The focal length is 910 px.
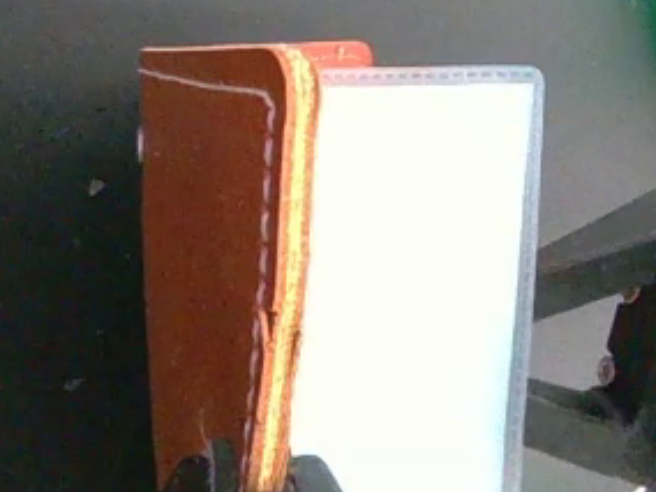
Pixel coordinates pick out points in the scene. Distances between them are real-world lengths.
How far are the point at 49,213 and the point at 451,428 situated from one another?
0.256ft

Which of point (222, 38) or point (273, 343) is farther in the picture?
point (222, 38)

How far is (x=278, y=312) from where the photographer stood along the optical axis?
0.087m

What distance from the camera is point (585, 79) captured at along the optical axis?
1.141 feet

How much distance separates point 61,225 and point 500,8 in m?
0.188

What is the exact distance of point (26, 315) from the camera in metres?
0.154

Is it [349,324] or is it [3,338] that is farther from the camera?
[3,338]

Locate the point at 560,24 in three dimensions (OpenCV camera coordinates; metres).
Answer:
(0.084, -0.081, 0.335)

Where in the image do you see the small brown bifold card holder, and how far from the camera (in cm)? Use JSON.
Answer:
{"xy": [211, 250], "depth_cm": 11.1}

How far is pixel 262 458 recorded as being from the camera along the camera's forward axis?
0.278ft

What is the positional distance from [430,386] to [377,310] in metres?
0.016

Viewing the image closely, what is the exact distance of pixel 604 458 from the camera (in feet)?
0.639

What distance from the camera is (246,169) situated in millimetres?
95

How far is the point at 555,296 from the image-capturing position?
0.571 ft

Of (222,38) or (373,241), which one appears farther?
(222,38)

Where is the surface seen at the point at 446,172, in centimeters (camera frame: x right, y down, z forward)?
(1.6, -1.0, 12.6)

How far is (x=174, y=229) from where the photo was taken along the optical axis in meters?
0.130
